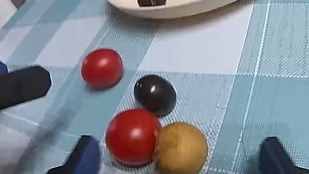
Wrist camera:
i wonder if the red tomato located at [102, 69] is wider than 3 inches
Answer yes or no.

No.

